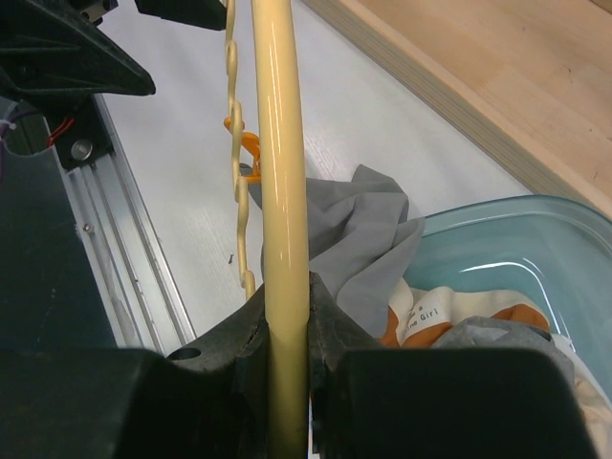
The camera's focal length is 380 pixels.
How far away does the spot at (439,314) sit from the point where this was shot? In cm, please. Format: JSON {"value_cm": 33.4}
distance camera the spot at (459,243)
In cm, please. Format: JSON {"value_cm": 35.7}
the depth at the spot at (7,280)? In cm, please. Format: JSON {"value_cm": 46.7}
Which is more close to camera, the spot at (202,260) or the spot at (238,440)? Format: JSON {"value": "spot at (238,440)"}
